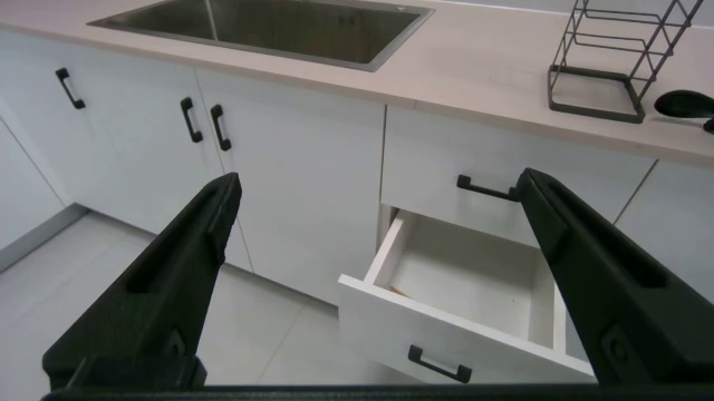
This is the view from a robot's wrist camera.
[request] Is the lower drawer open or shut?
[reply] The lower drawer is open.
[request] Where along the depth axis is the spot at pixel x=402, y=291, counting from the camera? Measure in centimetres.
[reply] 75.7 cm
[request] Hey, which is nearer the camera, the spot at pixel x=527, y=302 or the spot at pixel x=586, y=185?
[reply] the spot at pixel x=586, y=185
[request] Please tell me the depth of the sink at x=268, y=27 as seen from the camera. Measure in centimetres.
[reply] 100.9 cm
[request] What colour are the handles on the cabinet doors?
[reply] The handles on the cabinet doors are black.
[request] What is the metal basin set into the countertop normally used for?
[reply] It is a sink, normally used for washing dishes, food or hands.
